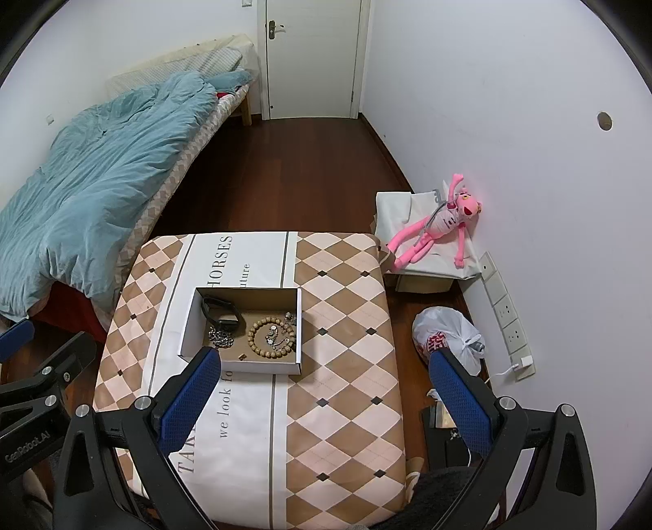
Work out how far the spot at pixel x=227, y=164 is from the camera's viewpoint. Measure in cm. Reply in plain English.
In camera coordinates, the spot at pixel x=227, y=164 has a depth of 153.5 centimeters.
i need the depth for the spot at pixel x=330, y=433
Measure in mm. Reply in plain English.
Along the camera's viewing axis, the spot at pixel x=330, y=433 is 321 millimeters out.
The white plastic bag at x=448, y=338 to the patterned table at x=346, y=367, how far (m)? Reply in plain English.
The distance of the white plastic bag at x=448, y=338 from the patterned table at x=346, y=367 is about 0.469 meters.
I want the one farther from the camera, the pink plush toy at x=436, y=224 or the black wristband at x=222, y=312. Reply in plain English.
Ranking the pink plush toy at x=436, y=224 and the black wristband at x=222, y=312 by depth, the farther comes out as the pink plush toy.
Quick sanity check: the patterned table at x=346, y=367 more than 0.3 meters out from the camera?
yes
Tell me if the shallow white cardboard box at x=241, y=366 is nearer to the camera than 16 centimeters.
no
